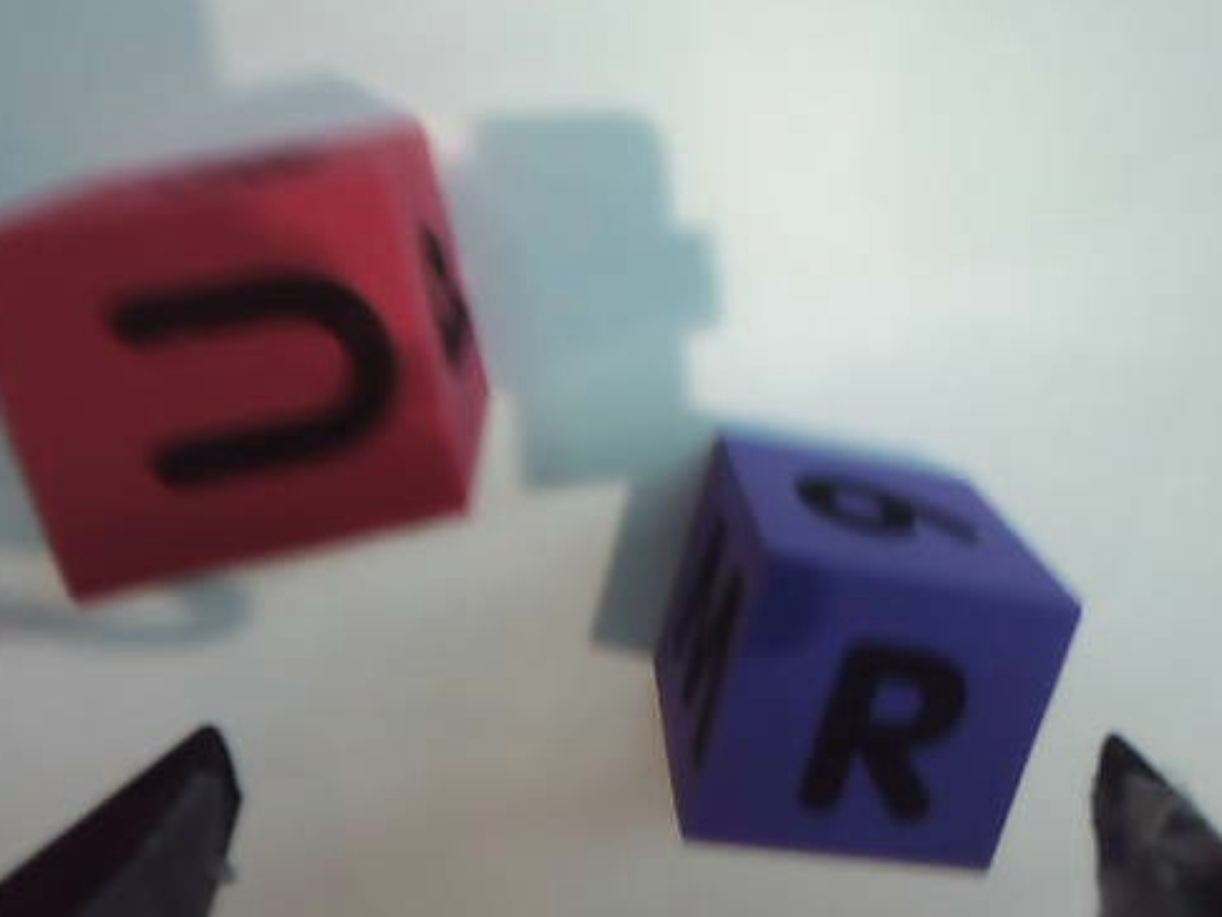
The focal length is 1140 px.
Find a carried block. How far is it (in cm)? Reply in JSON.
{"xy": [230, 351], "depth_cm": 14.2}
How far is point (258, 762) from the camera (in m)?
0.21
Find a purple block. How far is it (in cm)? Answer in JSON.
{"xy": [862, 643], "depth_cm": 16.4}
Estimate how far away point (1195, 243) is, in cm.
22.1
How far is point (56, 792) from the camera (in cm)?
20.9
